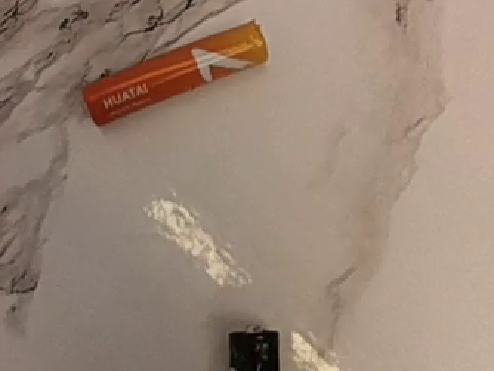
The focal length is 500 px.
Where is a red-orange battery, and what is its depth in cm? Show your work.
Pixel: (176, 72)
Edge pixels: (87, 107), (265, 38)
Size in pixels = √((265 − 87)² + (107 − 38)²) = 191 px
Actual size ≈ 4.3 cm
Depth = focal length × actual size ÷ size in pixels = 500 × 4.3 ÷ 191 = 11.3 cm
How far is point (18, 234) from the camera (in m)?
0.108
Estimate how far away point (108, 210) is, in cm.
11.0
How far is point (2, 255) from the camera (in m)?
0.107
